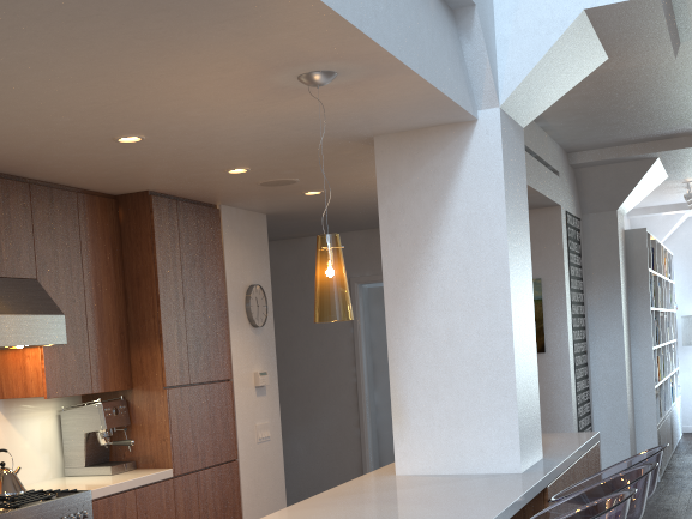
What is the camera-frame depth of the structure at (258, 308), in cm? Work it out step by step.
Opposite edges: (255, 284), (257, 327)
True size across the line of sight ≈ 30.7 cm
Size in the image = √((257 − 255)² + (327 − 284)²) = 43 px
Focal length ≈ 1060 px
Distance = focal length × true size ÷ size in the image = 1060 × 30.7 ÷ 43 = 756.8 cm
